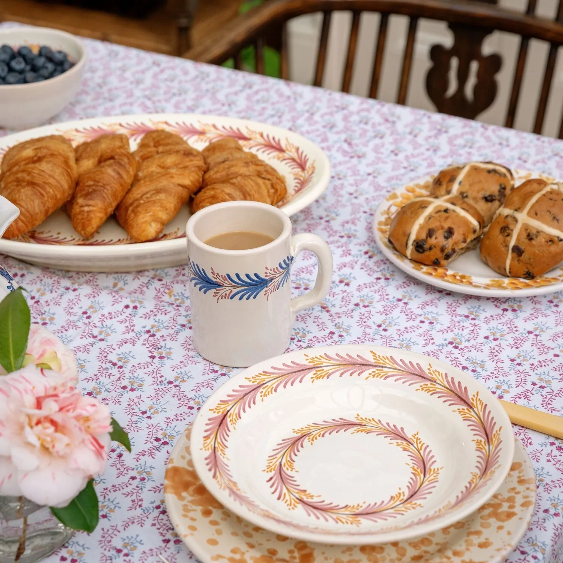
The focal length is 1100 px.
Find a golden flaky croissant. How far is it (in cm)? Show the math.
Position in the image: (159, 184)
Opposite edges: (133, 240), (182, 138)
Size in pixels = √((182 − 133)² + (240 − 138)²) = 113 px
Physical size ≈ 9.5 cm
Distance = focal length × physical size / size in pixels = 1100 × 9.5 / 113 = 92.5 cm
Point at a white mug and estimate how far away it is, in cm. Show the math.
Position in the image: (247, 282)
Opposite edges: (236, 366), (258, 202)
Size in pixels = √((258 − 236)² + (366 − 202)²) = 165 px
Physical size ≈ 11.6 cm
Distance = focal length × physical size / size in pixels = 1100 × 11.6 / 165 = 77.3 cm
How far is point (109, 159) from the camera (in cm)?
94.6
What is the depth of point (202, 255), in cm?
74.8
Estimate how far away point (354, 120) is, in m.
1.17
